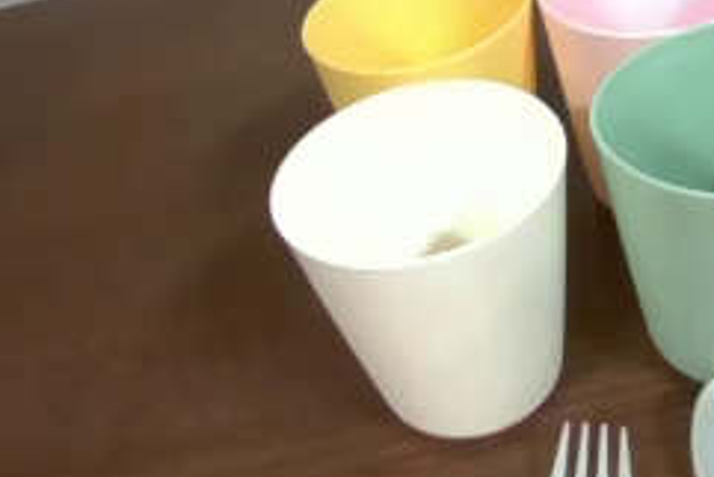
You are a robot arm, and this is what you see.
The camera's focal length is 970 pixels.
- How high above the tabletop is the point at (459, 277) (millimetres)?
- About 76 mm
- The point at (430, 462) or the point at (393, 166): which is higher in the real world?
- The point at (393, 166)
